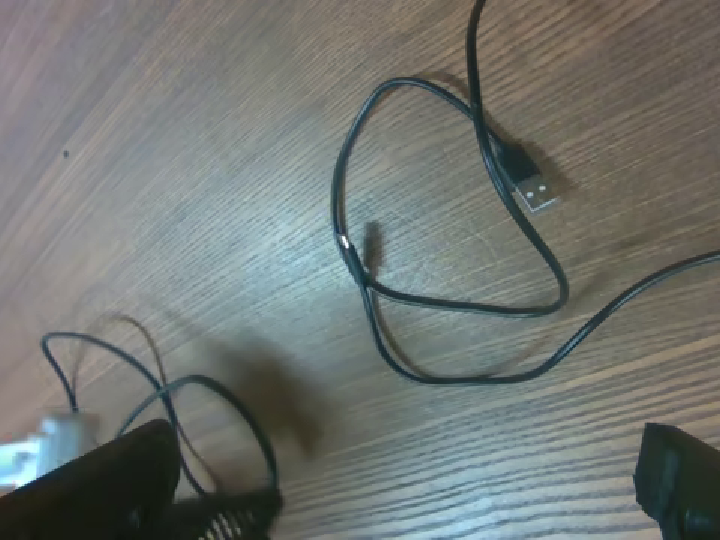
Estimate how much forward motion is left before the fingertips come level with the white connector at (8, 449). Use mm. Digits only.

111

I'm aiming for the USB plug at (534, 189): left or right from here?

right

How far forward, along the gripper's axis, is the USB plug at (534, 189) from the tips of the jaws (mm)? Digits only.

122

Find the left/right offset of the white connector at (8, 449) relative to the tips of the gripper. Use mm. Digits only. Count right as positive.

-207

